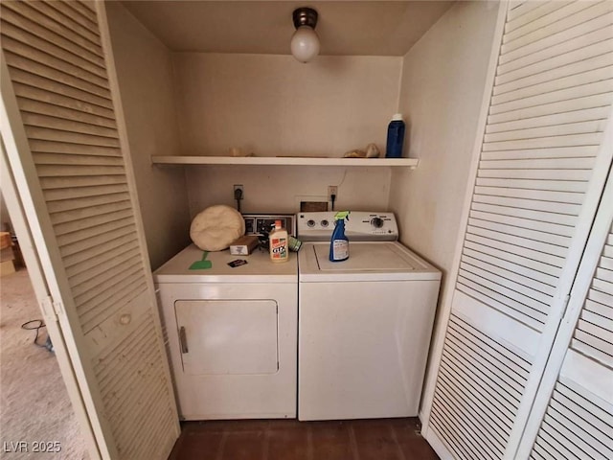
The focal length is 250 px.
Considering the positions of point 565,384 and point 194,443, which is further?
point 194,443

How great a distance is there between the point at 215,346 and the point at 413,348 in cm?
111

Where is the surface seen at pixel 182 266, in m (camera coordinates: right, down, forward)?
(-0.68, 0.20, 1.35)

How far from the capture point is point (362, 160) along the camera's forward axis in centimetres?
156

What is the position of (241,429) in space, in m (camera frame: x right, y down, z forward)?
(-0.39, 1.21, 1.50)

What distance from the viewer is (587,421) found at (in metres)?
0.74

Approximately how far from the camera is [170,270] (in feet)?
4.27

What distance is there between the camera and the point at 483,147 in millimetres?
1019

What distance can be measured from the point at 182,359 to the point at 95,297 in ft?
2.25

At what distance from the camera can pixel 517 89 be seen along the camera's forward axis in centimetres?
89

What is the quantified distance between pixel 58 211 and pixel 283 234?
92 cm

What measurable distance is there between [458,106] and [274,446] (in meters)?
2.07

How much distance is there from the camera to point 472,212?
1.07 metres

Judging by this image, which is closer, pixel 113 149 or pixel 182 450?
pixel 113 149

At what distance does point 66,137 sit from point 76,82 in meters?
0.19

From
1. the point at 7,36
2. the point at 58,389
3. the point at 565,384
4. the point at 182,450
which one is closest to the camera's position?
the point at 7,36

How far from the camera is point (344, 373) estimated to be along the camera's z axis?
4.63ft

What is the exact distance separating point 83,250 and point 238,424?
4.48 ft

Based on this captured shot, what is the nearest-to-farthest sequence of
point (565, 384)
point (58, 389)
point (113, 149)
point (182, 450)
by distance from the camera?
point (565, 384) → point (113, 149) → point (182, 450) → point (58, 389)

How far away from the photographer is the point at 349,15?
1.30 metres

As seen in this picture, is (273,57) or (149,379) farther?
(273,57)

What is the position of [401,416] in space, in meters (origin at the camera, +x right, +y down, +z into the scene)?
(0.59, 1.16, 1.53)

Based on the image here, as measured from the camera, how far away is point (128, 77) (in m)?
1.30
